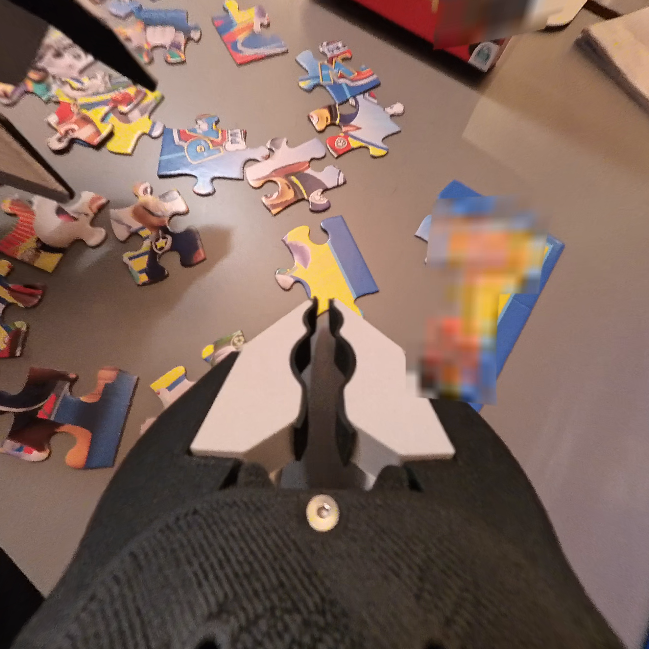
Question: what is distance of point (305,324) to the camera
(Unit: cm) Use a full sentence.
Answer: Looking through the camera, point (305,324) is about 11.1 cm away.

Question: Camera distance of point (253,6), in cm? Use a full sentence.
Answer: The distance from the camera to point (253,6) is 23.6 cm.

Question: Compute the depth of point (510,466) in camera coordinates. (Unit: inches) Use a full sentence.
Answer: From where the picture was taken, point (510,466) is about 2.4 in away.

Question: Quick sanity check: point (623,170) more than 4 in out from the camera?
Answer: yes

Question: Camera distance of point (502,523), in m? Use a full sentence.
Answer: From where the picture was taken, point (502,523) is about 0.052 m away.

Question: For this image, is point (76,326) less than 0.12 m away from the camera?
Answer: no

